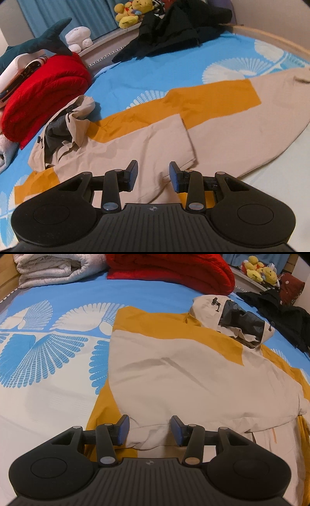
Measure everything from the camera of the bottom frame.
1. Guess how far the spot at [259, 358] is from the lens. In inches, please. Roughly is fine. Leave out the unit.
12
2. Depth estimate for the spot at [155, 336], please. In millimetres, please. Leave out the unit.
252
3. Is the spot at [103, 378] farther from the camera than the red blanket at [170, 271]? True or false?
False
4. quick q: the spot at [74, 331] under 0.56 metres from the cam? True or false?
True
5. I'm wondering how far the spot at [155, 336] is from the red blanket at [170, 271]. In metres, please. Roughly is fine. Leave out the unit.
0.46
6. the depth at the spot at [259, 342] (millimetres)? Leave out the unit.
312
